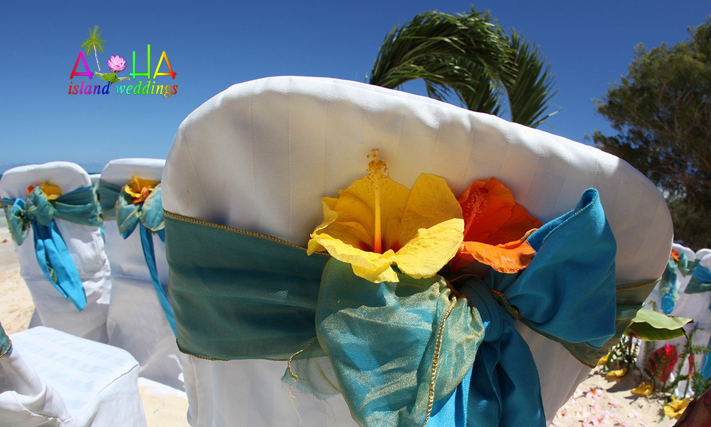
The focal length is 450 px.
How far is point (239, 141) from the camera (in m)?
0.598
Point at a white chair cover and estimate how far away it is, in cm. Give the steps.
Position in the image: (137, 288)
Endpoints: (122, 159), (154, 380)
Size in pixels = √((154 − 122)² + (380 − 159)²) = 223 px
Actual size ≈ 88.0 cm
Distance = focal length × actual size / size in pixels = 450 × 88.0 / 223 = 177.6 cm
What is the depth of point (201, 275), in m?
0.635
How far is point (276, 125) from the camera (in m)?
0.589
